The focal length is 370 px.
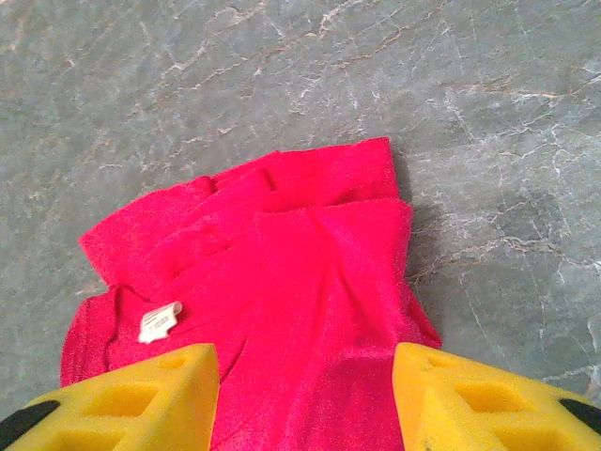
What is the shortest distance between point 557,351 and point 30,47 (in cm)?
50.1

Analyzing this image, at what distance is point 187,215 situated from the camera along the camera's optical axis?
211 millimetres

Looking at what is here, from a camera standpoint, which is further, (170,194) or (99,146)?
(99,146)

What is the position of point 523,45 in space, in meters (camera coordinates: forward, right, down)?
(0.161, 0.097, -0.078)

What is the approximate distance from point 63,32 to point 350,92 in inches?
12.09

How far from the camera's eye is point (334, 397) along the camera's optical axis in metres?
0.149

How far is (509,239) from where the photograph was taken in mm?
165

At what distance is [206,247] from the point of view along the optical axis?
8.00 inches

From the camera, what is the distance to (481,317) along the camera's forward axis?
0.171m

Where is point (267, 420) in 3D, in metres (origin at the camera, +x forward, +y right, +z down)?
(0.154, -0.016, 0.083)

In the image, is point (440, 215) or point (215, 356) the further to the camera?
point (440, 215)

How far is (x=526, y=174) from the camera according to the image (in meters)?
0.161

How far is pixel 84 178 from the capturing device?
32.8 centimetres

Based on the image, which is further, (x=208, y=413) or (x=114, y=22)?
(x=114, y=22)

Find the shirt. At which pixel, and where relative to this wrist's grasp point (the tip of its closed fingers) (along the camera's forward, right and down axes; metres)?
(291, 282), offset (0.072, -0.006, -0.008)

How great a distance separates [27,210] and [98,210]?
126 mm

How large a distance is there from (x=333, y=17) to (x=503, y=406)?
204 millimetres

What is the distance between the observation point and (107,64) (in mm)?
308
